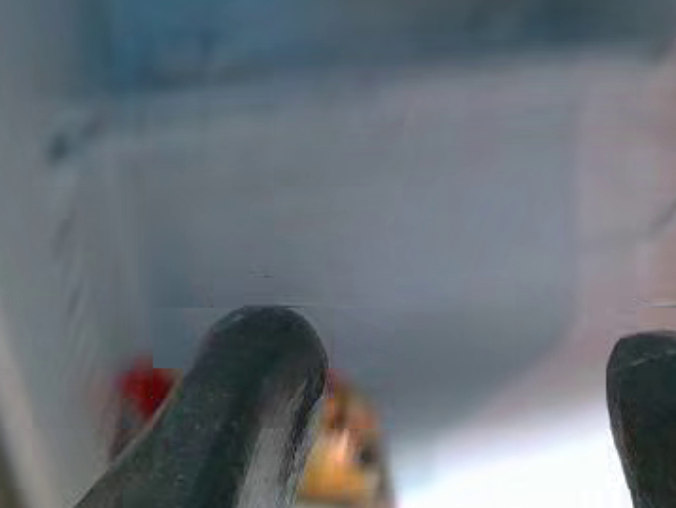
farther from viewpoint pixel (563, 178) vs pixel (272, 325): Pixel (563, 178)
farther target (pixel (19, 344), pixel (248, 463)): Pixel (19, 344)
pixel (608, 208) distance to camera: 19.4 inches
